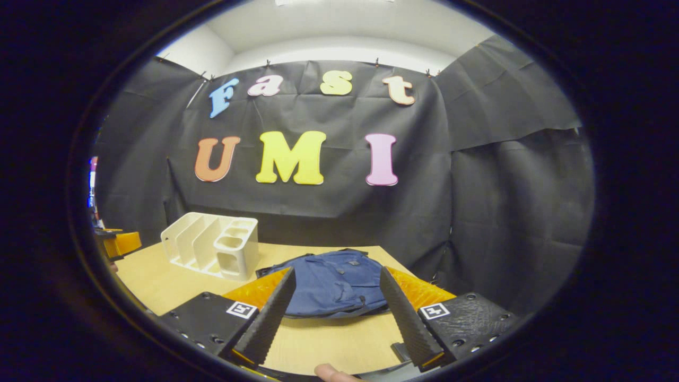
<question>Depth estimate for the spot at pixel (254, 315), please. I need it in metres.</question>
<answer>About 0.060 m from the camera.</answer>
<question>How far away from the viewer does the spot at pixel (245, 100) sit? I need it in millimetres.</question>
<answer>The depth is 728 mm.</answer>
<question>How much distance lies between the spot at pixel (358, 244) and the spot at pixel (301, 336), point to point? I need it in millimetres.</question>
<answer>~646 mm</answer>
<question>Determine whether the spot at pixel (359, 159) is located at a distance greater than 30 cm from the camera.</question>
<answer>Yes.</answer>
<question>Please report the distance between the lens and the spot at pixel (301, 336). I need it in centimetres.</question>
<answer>The depth is 27.0 cm.</answer>
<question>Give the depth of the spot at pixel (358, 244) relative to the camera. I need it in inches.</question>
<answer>That's 34.6 in.</answer>
